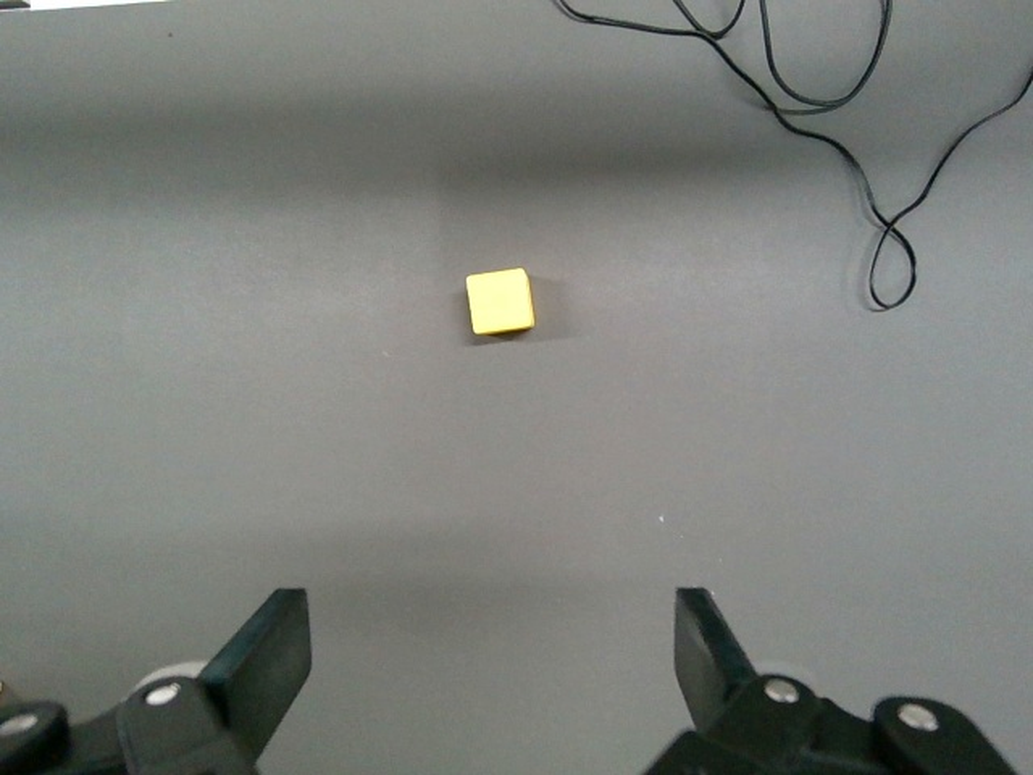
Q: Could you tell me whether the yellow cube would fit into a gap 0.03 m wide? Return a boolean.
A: False
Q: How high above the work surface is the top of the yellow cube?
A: 0.052 m.
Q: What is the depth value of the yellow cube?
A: 0.528 m.
